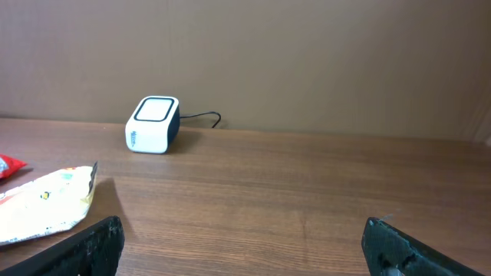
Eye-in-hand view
Give the along-axis distance from the fingertip plane to the snack bag at 44,206. In cm, please.
17.2 cm

How far left or right should I steer the arm to line up with the snack bag at 44,206? In cm, please.
25.0 cm left

